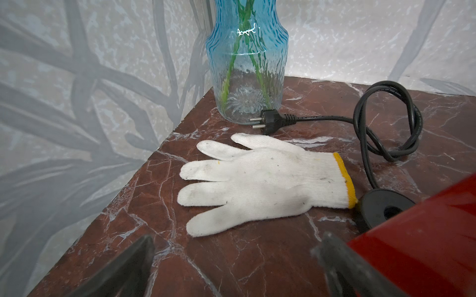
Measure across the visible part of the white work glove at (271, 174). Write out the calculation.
Actual size ≈ 20.9 cm
Edges: (178, 192), (342, 161)
Apparent size = sqrt((342 - 178)^2 + (192 - 161)^2) = 167 px
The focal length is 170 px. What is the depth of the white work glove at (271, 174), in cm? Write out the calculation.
Distance from the camera = focal length * actual size / apparent size = 170 * 20.9 / 167 = 21.3 cm
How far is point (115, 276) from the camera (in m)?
0.067
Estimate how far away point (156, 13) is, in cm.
27.2
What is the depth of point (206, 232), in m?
0.176
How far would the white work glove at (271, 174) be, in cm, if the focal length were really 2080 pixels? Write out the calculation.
Distance from the camera = focal length * actual size / apparent size = 2080 * 20.9 / 167 = 260.3 cm
